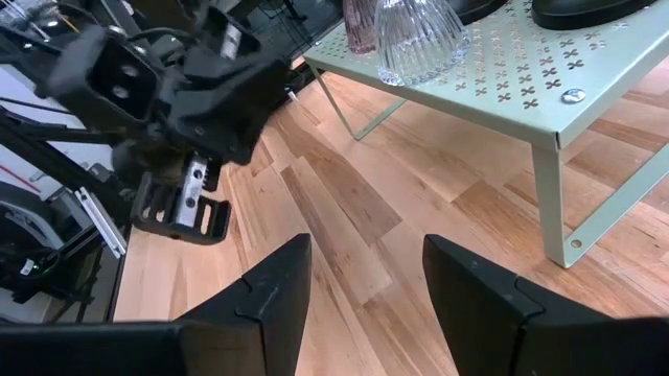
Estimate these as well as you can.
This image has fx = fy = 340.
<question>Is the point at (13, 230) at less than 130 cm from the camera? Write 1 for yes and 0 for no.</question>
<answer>0</answer>
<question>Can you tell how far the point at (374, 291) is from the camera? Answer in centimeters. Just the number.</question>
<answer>30.9</answer>
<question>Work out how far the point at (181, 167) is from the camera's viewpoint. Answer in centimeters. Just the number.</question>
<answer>21.5</answer>
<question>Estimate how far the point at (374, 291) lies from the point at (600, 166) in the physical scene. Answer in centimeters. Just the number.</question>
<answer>21.8</answer>
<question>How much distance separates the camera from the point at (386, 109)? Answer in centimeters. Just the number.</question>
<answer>50.5</answer>
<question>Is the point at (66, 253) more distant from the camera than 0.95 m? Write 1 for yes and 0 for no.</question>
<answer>0</answer>
